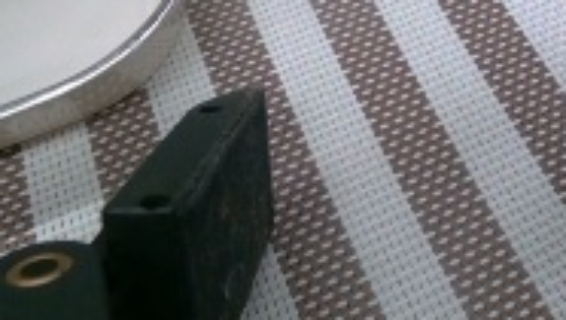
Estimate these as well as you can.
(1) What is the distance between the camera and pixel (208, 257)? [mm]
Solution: 73 millimeters.
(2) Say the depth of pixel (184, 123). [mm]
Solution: About 86 millimeters from the camera.
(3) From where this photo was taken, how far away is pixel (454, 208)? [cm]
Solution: That's 10.6 centimeters.
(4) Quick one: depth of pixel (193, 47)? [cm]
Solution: It's about 12.8 centimeters away.
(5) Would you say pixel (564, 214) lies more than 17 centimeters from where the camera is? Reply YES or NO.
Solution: NO.
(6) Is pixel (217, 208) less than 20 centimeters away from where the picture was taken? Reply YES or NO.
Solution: YES.
